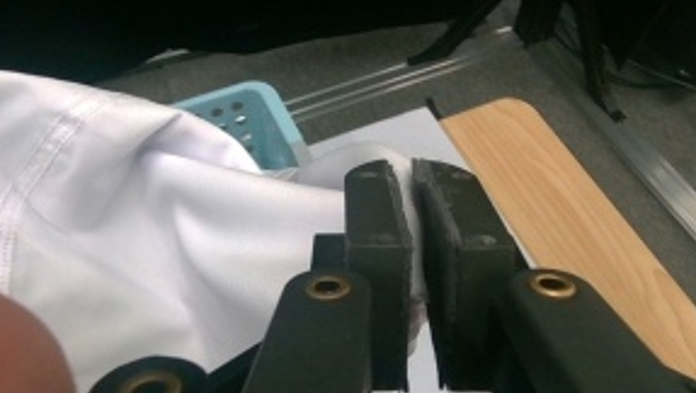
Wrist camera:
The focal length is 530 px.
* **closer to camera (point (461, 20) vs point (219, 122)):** Point (219, 122).
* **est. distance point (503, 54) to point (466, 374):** 1.58 m.
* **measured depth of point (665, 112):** 1.42 m.
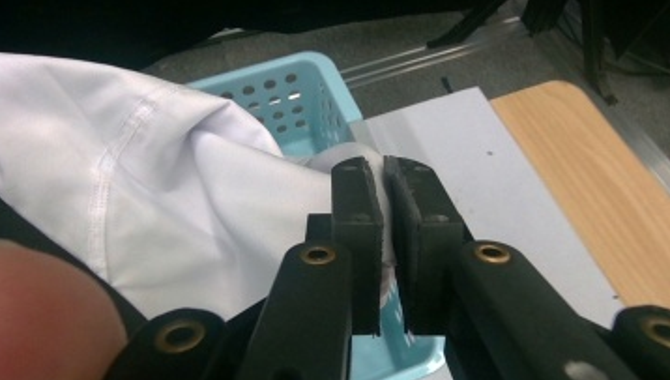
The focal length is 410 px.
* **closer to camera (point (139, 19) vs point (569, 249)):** Point (569, 249).
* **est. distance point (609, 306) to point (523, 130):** 0.17 m.
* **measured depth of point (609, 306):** 0.27 m.
